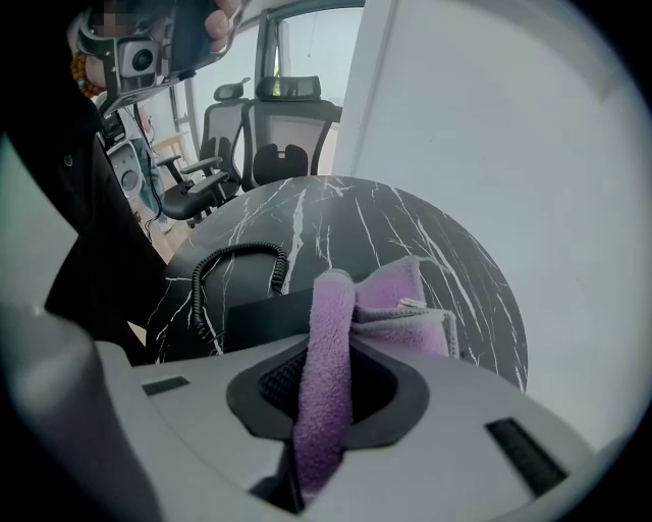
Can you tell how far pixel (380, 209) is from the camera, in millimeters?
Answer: 376 mm.
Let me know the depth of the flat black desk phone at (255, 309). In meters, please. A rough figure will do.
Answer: 0.14 m.
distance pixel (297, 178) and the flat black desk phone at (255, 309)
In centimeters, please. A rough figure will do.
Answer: 41 cm.
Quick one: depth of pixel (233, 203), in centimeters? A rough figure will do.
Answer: 31 cm.
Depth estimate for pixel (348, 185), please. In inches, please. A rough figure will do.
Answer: 17 in.
